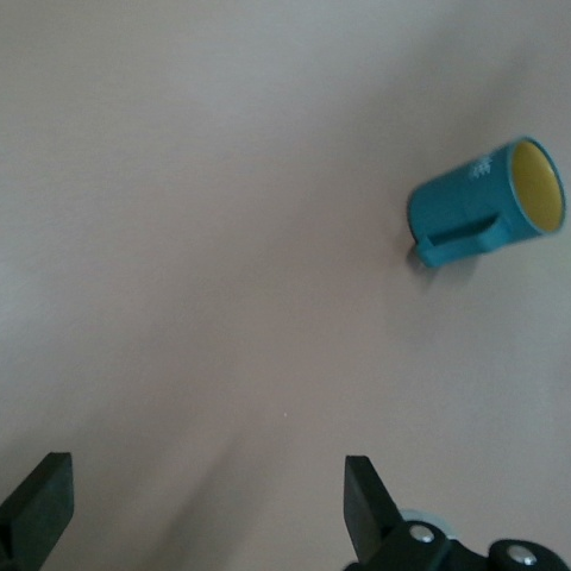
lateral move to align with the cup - Right 19.6 centimetres.
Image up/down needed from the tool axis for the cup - Up.
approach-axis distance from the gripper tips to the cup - 19.4 centimetres.
